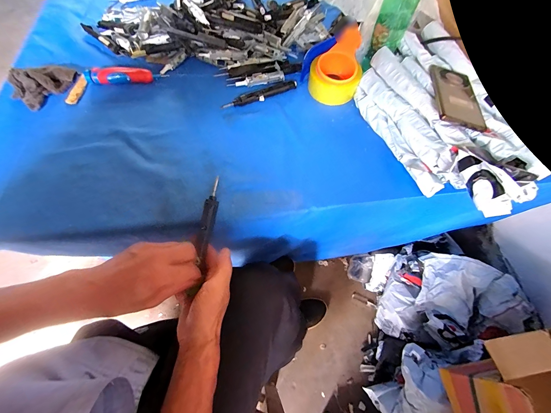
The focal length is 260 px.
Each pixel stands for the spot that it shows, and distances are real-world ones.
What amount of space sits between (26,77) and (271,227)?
55.0 cm

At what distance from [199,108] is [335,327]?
2.749 ft

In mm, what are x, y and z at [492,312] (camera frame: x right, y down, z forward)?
(597, 292, 707)

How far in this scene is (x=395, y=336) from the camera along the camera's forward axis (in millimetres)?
844

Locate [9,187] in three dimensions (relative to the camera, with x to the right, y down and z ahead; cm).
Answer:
(-43.9, -3.1, 42.5)

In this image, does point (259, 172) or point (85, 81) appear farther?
point (85, 81)

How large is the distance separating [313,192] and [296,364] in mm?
702

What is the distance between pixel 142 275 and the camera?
0.986ft

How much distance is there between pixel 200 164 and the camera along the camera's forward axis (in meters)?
0.456

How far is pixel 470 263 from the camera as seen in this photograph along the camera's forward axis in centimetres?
72.7

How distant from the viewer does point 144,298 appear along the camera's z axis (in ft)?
0.990

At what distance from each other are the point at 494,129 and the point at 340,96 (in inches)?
10.54

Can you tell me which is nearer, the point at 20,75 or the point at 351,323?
the point at 20,75

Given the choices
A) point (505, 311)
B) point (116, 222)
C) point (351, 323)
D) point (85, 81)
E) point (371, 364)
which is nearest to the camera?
point (116, 222)

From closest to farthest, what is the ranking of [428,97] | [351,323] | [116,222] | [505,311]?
[116,222]
[428,97]
[505,311]
[351,323]

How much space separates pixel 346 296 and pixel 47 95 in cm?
102.3

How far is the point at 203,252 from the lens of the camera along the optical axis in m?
0.393

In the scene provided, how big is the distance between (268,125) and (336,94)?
160 mm

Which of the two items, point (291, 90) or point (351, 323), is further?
point (351, 323)

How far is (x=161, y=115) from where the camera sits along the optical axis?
1.663ft

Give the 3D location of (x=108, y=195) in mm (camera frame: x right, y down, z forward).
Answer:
(-272, -18, 417)

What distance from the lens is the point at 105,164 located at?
450 millimetres

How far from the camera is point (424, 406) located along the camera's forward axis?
641 millimetres
